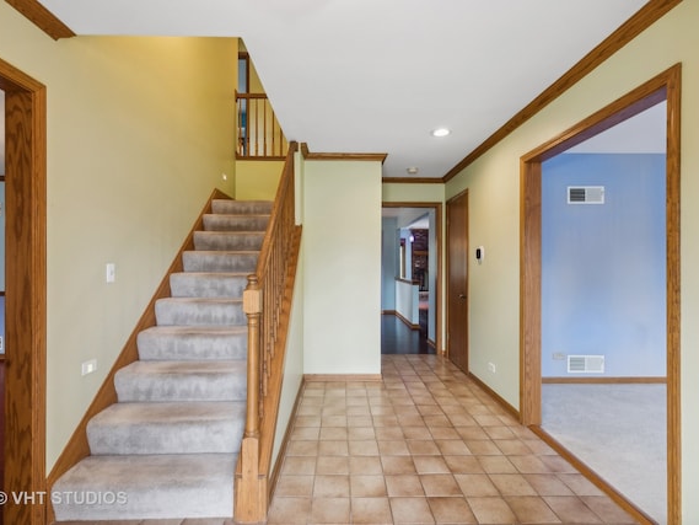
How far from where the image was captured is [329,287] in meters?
4.09

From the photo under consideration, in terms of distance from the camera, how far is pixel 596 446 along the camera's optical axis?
2.61 metres

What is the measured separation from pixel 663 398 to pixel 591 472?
2127 millimetres

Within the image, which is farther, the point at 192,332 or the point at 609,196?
the point at 609,196

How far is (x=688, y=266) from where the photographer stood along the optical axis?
156 cm

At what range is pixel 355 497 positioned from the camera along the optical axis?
2.04 meters

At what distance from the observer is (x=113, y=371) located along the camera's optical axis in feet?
7.67

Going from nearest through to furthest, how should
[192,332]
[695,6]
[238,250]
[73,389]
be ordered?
[695,6], [73,389], [192,332], [238,250]

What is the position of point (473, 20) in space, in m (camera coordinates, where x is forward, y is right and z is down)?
(1.79, 0.62, -1.22)

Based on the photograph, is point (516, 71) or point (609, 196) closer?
point (516, 71)

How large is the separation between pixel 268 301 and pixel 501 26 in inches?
80.0

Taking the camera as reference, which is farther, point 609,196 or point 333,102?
point 609,196

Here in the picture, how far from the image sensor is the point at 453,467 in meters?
2.34

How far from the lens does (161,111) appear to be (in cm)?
310

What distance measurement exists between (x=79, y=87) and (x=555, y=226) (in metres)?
4.52

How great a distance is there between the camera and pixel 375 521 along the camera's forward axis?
72.6 inches

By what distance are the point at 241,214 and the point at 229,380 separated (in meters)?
2.44

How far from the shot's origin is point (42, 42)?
1779 mm

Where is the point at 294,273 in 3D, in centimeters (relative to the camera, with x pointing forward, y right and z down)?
(327, -52, 10)

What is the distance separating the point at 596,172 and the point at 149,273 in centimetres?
477

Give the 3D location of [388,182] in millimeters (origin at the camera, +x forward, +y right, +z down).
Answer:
(5211, 574, -1180)

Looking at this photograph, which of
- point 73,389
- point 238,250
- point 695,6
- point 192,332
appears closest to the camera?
point 695,6

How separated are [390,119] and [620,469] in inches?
119
